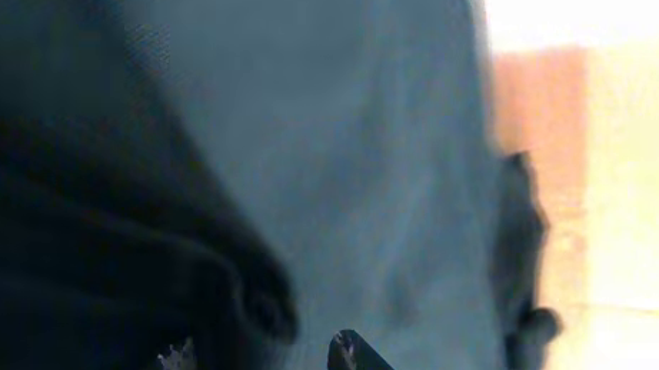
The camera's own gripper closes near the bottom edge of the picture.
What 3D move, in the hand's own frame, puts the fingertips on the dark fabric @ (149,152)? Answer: 2.2 centimetres left, then 3.8 centimetres up, then 1.6 centimetres forward
